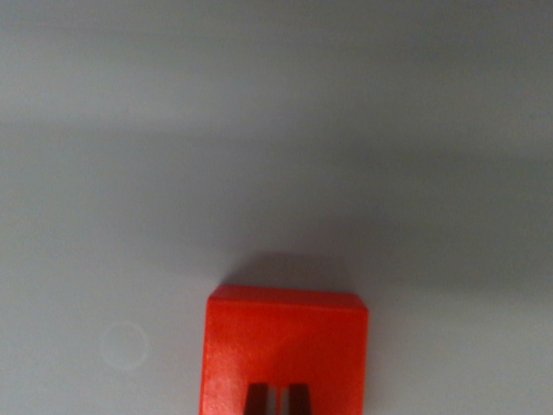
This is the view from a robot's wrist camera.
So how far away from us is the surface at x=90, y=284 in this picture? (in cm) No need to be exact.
Approximately 17 centimeters

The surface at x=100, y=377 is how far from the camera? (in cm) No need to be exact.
Approximately 17 centimeters

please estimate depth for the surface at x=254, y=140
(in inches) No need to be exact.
Approximately 7 inches

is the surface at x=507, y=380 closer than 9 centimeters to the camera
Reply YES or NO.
NO

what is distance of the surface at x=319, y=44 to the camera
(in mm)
Approximately 167 millimeters

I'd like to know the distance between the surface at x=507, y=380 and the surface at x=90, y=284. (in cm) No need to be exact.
Approximately 13 centimeters

